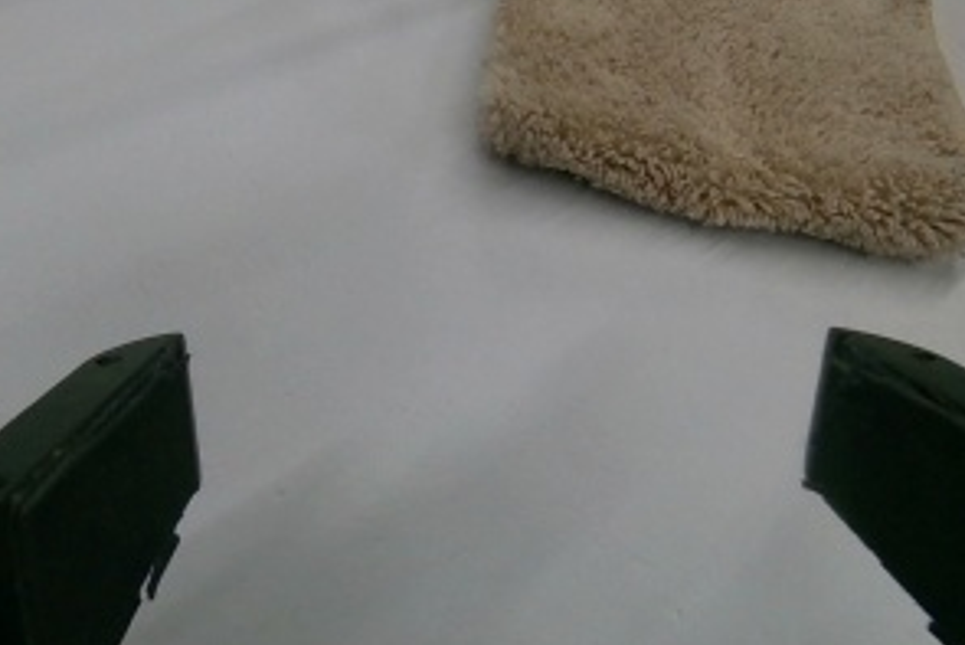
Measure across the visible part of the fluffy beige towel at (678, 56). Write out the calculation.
Physical size ≈ 12.6 cm
Edge pixels: (499, 24), (962, 108)
Size in pixels = sqrt((962 - 499)^2 + (108 - 24)^2) = 471 px
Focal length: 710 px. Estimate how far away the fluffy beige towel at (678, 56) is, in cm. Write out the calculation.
Depth = focal length * physical size / size in pixels = 710 * 12.6 / 471 = 19.0 cm
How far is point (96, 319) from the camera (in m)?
0.14
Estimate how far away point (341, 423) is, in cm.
13.5
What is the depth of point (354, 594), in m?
0.12
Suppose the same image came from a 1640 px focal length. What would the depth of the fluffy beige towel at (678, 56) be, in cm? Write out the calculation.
Depth = focal length * physical size / size in pixels = 1640 * 12.6 / 471 = 43.9 cm
